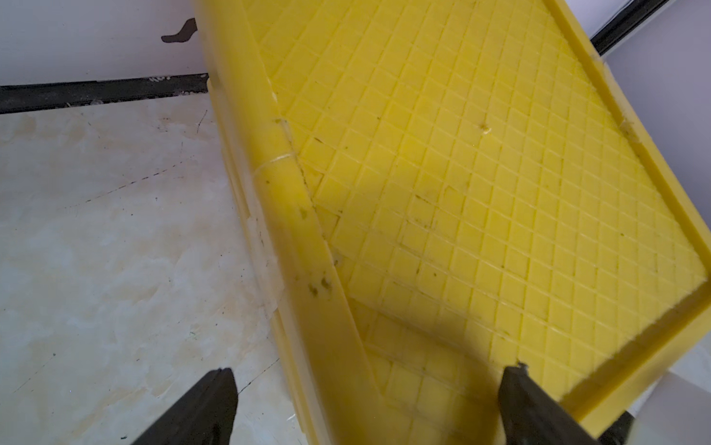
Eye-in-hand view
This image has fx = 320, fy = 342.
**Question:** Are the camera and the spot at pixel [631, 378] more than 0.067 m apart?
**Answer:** Yes

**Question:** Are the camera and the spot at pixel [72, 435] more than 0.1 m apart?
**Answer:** Yes

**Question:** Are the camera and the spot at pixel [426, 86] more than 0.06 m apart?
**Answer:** Yes

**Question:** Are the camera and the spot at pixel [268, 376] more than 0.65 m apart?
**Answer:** No

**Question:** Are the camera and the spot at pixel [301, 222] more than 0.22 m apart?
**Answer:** No

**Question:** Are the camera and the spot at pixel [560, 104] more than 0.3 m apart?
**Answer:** No

